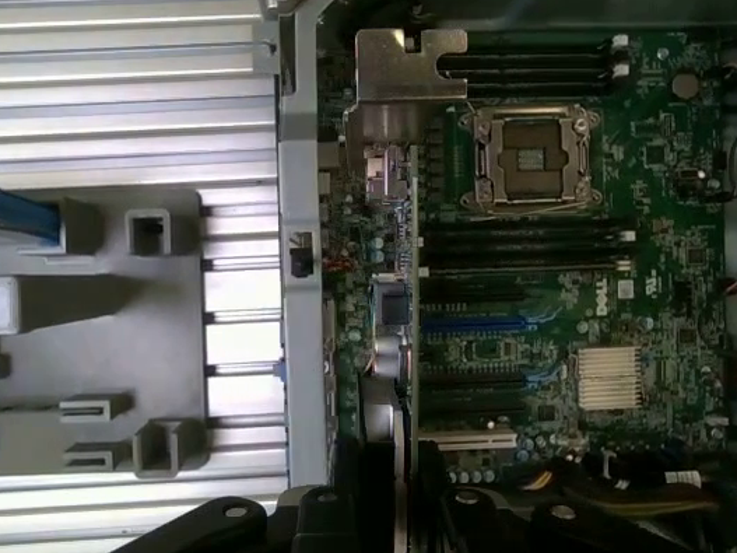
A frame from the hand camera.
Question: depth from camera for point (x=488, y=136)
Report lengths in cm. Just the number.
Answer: 39.4

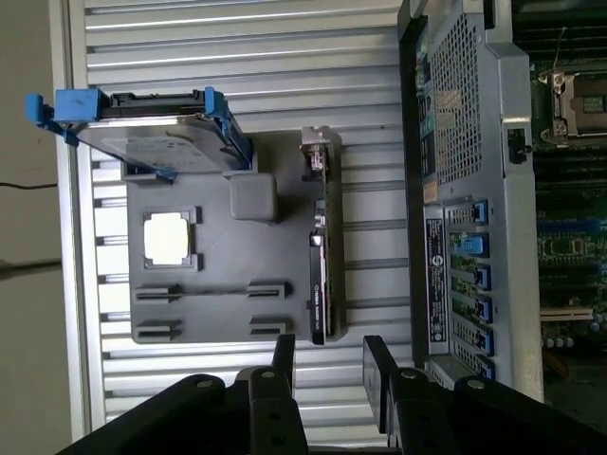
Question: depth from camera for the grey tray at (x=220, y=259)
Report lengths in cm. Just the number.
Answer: 37.4

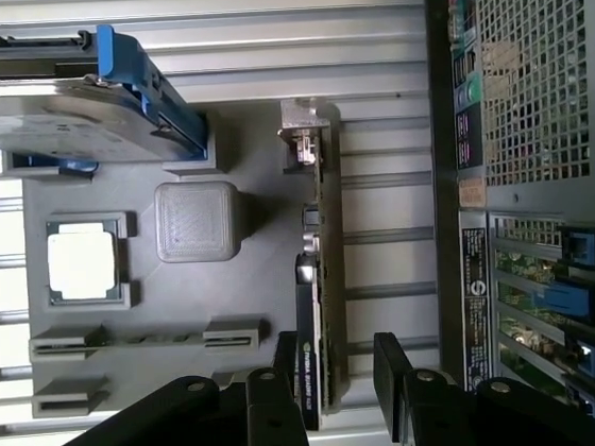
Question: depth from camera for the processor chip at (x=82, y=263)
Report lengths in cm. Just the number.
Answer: 27.4

